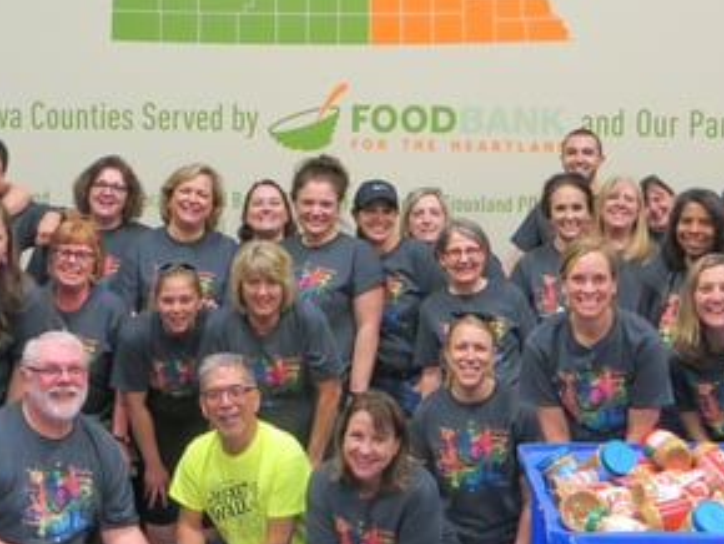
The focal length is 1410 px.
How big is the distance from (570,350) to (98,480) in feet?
4.53

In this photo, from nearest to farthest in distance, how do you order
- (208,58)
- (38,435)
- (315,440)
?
(38,435)
(315,440)
(208,58)

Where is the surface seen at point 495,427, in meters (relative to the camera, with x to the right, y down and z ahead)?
(0.39, 0.46, 4.16)

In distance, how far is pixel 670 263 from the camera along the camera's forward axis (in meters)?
4.93

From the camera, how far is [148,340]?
4542mm

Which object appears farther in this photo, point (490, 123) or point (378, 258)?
point (490, 123)

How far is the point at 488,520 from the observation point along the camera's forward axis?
13.9 ft

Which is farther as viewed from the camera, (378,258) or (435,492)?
(378,258)

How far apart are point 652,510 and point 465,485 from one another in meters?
1.31

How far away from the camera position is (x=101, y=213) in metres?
5.09

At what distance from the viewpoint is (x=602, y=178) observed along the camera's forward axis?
6465mm

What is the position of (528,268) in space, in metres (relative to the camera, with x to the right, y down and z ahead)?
(0.60, -0.01, 5.15)

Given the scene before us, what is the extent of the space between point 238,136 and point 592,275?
283cm

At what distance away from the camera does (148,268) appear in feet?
15.9

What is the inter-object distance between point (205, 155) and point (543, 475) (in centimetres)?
345

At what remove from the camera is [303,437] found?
182 inches

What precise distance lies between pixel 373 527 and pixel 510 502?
0.52m

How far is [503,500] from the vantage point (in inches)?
166

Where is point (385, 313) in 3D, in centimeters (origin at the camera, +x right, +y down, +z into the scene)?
(8, 15, 505)

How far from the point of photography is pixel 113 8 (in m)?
6.40

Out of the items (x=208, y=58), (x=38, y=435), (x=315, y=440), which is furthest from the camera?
(x=208, y=58)

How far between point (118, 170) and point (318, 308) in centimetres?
97

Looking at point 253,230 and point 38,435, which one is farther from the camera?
point 253,230
